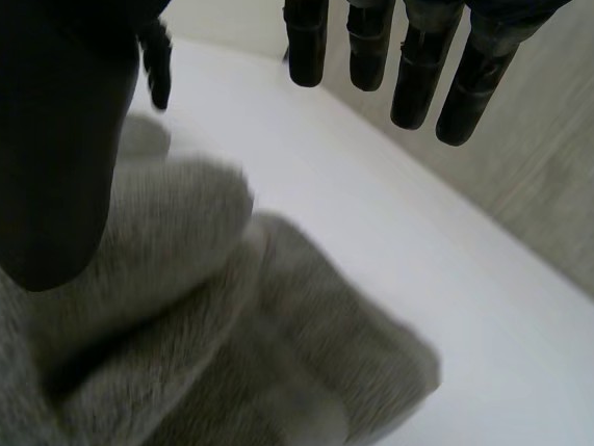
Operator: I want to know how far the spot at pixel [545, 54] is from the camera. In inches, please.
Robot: 22.4 in
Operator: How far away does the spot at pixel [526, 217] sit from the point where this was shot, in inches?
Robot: 23.7 in
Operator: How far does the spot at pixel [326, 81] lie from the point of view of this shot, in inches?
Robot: 33.5 in
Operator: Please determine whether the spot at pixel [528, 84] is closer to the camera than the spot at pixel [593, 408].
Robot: no
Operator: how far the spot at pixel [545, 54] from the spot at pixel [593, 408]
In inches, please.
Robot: 17.7 in
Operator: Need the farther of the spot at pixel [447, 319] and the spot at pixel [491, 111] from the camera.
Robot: the spot at pixel [491, 111]
